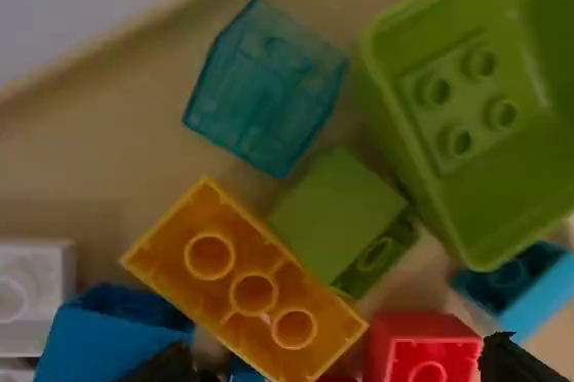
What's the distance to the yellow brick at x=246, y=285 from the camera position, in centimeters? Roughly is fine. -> 12 centimeters
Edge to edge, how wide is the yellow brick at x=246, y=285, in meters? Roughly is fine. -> 0.03 meters
